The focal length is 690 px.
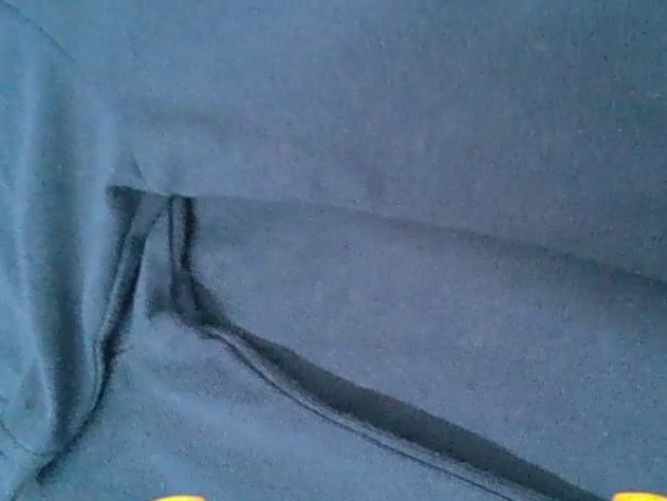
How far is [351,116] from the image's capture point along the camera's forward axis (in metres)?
0.165

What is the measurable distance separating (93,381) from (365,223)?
0.364 feet

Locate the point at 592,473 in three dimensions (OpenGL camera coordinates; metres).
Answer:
(0.054, -0.047, -0.137)

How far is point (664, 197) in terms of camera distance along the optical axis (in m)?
0.121

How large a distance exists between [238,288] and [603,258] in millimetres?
99

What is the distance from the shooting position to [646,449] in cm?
13.0

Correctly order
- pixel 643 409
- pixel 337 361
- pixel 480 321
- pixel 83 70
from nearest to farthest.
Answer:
pixel 643 409, pixel 480 321, pixel 337 361, pixel 83 70

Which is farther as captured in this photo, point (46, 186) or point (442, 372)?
point (46, 186)

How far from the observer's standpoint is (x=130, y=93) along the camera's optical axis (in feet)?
0.657

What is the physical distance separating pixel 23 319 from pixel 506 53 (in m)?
0.188

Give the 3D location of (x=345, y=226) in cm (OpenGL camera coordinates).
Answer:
(0.3, 0.6, -16.9)

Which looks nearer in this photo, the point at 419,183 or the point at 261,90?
the point at 419,183

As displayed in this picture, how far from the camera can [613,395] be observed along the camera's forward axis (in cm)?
13.3

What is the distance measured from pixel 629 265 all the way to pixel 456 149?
0.147ft

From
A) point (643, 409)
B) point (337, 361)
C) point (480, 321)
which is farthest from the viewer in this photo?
point (337, 361)

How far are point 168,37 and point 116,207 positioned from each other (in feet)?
0.161

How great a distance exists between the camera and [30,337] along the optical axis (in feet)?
0.789

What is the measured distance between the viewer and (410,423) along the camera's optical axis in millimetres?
160

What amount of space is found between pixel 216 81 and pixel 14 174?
0.276 ft

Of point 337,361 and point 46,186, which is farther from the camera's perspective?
point 46,186

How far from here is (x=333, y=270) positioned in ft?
0.564

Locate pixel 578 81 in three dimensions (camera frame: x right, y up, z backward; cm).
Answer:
(4.8, 3.3, -13.3)

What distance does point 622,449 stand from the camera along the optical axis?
133mm
